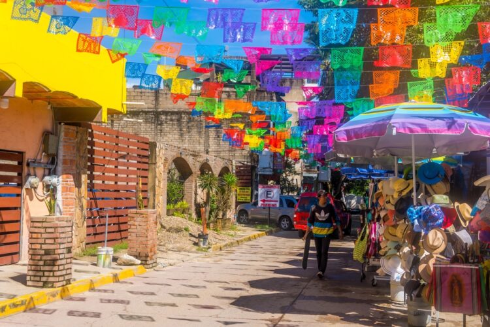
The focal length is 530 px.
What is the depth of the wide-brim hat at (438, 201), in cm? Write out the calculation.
Opposite edges: (427, 199), (452, 203)
Physical size ≈ 33.7 cm
Apparent size = √((452 - 427)² + (203 - 199)²) = 25 px
Distance from the camera = focal length × physical size / apparent size = 530 × 33.7 / 25 = 714.4 cm
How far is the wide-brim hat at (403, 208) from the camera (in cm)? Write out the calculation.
Opposite edges: (410, 196), (398, 218)
Physical size ≈ 39.1 cm
Apparent size = √((410 - 398)² + (218 - 196)²) = 25 px
Distance from the camera = focal length × physical size / apparent size = 530 × 39.1 / 25 = 828.9 cm
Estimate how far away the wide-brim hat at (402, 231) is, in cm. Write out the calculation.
Opposite edges: (407, 223), (399, 239)
Physical size ≈ 28.4 cm
Apparent size = √((407 - 399)² + (239 - 223)²) = 18 px
Distance from the camera = focal length × physical size / apparent size = 530 × 28.4 / 18 = 836.2 cm
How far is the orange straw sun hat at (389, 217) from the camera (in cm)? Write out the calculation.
Opposite edges: (389, 209), (389, 225)
Physical size ≈ 27.3 cm
Apparent size = 225 - 209 = 16 px
Distance from the camera = focal length × physical size / apparent size = 530 × 27.3 / 16 = 904.3 cm
